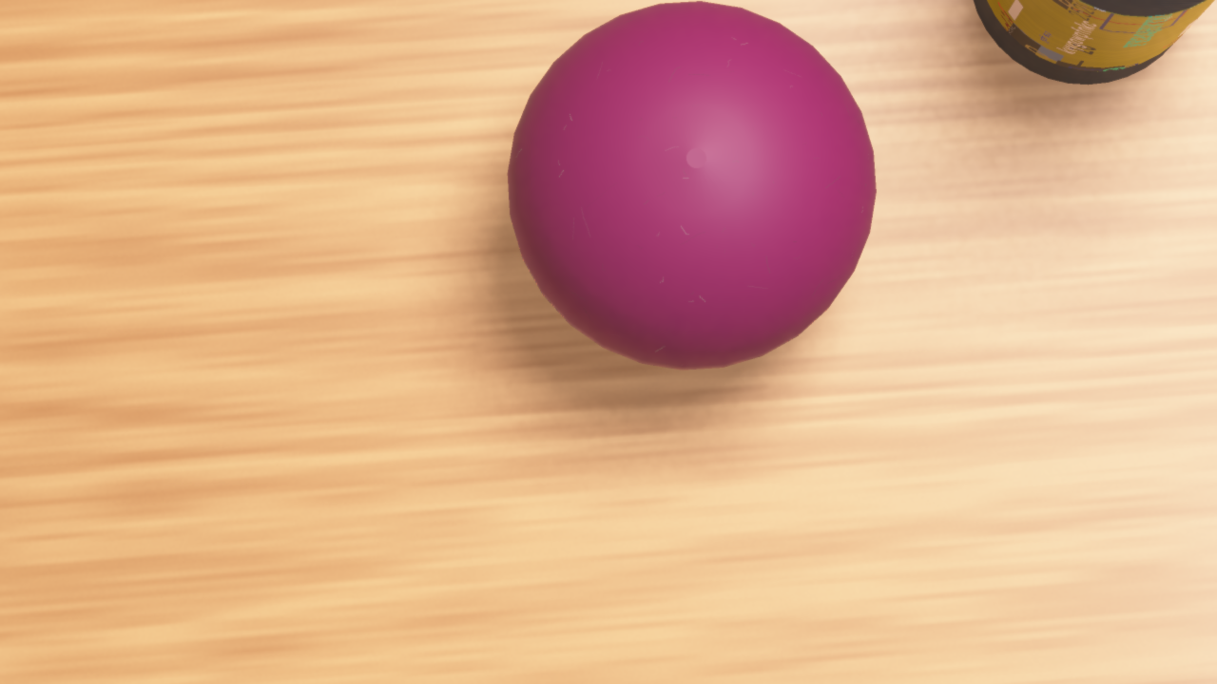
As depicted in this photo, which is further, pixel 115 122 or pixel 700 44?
pixel 115 122

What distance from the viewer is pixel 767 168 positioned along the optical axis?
565 millimetres

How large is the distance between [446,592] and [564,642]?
0.080ft

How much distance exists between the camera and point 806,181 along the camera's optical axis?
56.9 cm

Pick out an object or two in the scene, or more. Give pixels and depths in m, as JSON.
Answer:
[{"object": "ball", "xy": [691, 185], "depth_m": 0.563}]

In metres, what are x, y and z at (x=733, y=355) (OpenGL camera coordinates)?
(0.022, -0.002, -0.586)

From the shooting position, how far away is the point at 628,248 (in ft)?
1.861

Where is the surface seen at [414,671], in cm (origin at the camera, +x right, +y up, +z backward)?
(-3.7, -6.2, -62.1)

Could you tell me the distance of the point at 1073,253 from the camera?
62.9 cm

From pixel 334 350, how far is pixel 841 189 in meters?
0.110

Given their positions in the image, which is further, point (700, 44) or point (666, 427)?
point (666, 427)

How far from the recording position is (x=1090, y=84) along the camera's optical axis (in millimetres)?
631

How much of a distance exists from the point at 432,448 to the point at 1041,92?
0.135m

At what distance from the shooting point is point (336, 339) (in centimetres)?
62.7

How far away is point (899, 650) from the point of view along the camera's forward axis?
0.622 meters

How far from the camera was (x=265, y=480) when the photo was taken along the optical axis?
624 mm

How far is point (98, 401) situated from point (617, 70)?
0.127m
